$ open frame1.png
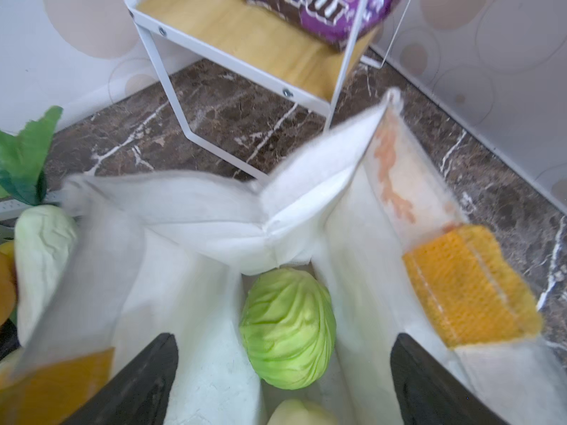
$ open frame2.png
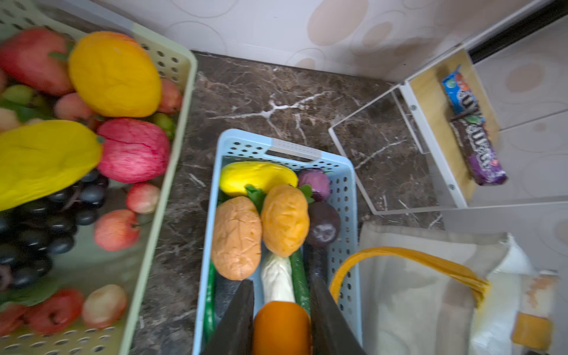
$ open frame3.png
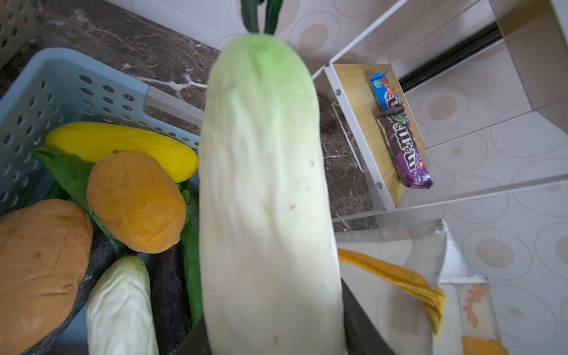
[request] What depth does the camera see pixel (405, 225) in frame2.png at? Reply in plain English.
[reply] The camera is 487 mm from pixel (405, 225) in frame2.png.
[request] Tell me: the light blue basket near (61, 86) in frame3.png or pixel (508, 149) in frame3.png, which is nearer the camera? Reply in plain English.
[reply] The light blue basket near (61, 86) in frame3.png sits closer.
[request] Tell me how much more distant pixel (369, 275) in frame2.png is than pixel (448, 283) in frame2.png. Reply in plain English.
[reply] The gap is 142 mm.
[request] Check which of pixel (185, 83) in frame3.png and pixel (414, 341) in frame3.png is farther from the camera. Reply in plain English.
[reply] I think pixel (185, 83) in frame3.png.
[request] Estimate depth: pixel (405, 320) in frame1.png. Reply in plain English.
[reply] I'd estimate 118 mm.
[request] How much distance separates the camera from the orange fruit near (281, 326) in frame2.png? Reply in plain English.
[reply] That's 76 mm.
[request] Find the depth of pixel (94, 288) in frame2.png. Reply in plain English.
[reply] 210 mm.
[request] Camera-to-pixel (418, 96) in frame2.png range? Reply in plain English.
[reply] Its depth is about 288 mm.
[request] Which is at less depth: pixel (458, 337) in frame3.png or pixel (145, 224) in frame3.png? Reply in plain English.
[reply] The nearer one is pixel (145, 224) in frame3.png.
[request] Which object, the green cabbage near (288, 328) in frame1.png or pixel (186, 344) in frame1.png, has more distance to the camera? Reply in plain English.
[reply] The green cabbage near (288, 328) in frame1.png lies farther out.
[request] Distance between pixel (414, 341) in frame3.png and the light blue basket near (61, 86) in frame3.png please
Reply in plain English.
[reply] Somewhere around 327 mm.
